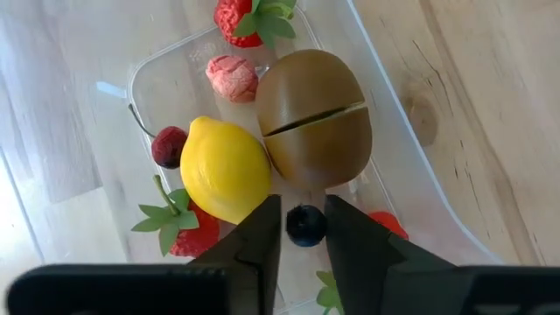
When the brown kiwi and the yellow lemon are slid together sideways, which edge of the yellow lemon makes contact, right or left?

right

If the two objects were slid sideways until they lined up along the camera's line of sight, which would be blocked from view, the dark blueberry or the cherry at pixel x=168, y=145?

the cherry

Would pulling the brown kiwi toward the cherry at pixel x=168, y=145 mean dragging it to the left in the image?

yes

On which side should I place a label so it sits over the cherry at pixel x=168, y=145, left or right?

left

With only the camera's flash as light, would the dark blueberry receive less flash light than the cherry at pixel x=168, y=145?

no

Looking from the bottom of the picture upward, is the cherry at pixel x=168, y=145 seen earlier than the dark blueberry?

no

